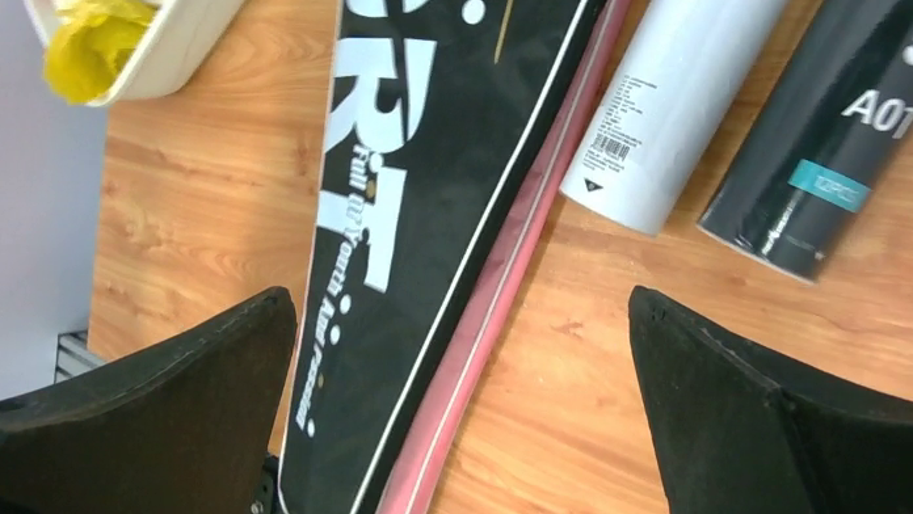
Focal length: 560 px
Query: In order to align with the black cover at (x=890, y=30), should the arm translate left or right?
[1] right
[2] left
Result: [1] right
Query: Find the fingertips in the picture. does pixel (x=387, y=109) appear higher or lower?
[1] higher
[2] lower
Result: [1] higher
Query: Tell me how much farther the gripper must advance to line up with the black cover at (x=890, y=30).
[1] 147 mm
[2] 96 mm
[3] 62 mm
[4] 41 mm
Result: [1] 147 mm
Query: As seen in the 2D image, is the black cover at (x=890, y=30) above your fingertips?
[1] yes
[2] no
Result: [1] yes
